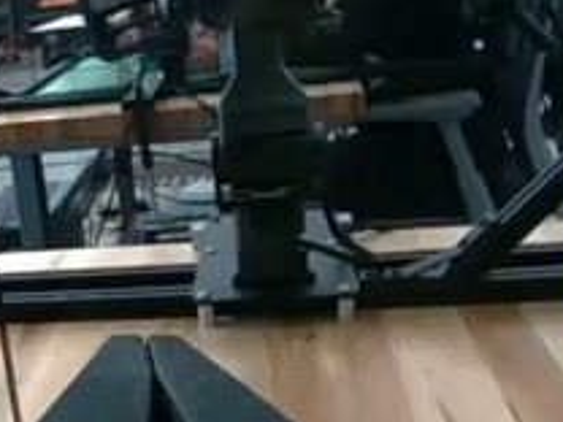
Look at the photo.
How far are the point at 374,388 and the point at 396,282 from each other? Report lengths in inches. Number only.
5.6
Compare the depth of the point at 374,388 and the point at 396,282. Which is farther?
point at 396,282
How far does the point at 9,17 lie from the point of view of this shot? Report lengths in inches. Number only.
198.1
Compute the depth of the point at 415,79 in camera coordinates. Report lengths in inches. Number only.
77.6
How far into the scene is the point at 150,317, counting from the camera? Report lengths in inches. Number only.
28.5
